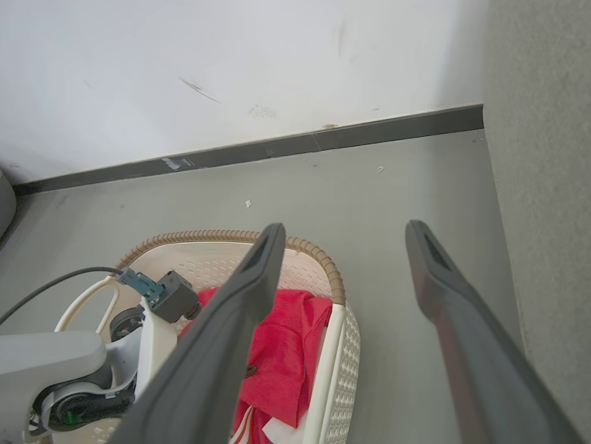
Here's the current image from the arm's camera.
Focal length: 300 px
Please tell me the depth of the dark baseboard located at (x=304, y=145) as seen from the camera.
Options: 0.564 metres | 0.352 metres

0.564 metres

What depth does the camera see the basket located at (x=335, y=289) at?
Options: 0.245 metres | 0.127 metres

0.245 metres

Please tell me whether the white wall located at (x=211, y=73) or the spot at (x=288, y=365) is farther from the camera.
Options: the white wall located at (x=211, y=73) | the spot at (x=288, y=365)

the white wall located at (x=211, y=73)

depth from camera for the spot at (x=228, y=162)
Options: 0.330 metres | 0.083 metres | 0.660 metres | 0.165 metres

0.660 metres

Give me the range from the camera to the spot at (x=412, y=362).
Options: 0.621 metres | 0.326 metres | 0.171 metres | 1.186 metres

0.326 metres

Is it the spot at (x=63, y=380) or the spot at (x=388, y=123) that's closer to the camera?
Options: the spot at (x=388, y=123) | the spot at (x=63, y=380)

the spot at (x=63, y=380)

